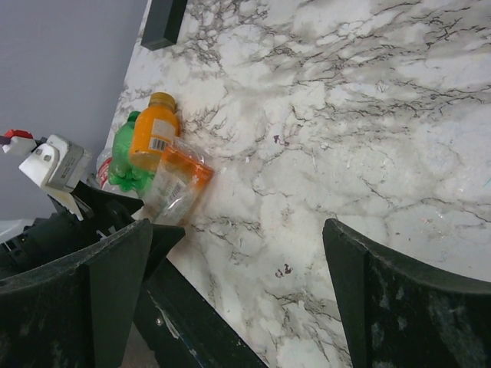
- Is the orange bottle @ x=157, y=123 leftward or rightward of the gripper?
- left
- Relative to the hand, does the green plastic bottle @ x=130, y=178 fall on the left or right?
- left
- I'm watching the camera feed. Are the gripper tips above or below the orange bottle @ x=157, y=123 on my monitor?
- below
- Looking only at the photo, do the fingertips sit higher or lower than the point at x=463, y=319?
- higher
